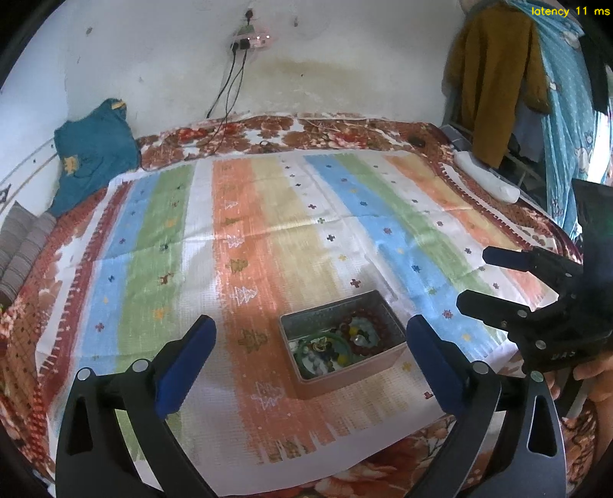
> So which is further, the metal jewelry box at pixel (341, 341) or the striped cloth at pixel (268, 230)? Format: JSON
{"value": "striped cloth"}
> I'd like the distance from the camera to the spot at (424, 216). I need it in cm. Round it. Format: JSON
{"value_cm": 59}
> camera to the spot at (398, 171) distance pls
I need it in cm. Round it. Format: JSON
{"value_cm": 79}
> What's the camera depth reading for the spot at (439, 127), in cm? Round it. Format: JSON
{"value_cm": 116}
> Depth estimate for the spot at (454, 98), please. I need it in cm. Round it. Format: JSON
{"value_cm": 100}
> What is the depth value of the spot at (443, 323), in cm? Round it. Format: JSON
{"value_cm": 35}
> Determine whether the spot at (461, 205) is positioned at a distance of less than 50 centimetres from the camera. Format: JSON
{"value": false}
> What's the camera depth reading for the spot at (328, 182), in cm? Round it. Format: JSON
{"value_cm": 66}
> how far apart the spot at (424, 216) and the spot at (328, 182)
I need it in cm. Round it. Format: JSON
{"value_cm": 29}
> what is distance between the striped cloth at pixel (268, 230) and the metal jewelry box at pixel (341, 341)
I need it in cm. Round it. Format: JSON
{"value_cm": 27}
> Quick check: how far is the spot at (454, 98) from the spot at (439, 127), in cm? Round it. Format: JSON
{"value_cm": 23}
